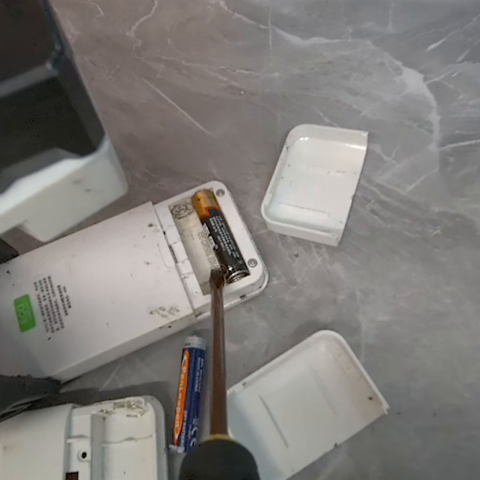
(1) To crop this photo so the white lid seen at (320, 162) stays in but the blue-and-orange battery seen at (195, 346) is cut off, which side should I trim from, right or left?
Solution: Left
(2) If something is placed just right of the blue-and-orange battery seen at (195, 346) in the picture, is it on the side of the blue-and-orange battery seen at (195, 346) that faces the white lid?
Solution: Yes
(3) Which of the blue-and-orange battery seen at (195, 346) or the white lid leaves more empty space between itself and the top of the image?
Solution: The blue-and-orange battery
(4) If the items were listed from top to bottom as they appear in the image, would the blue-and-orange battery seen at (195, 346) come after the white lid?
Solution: Yes
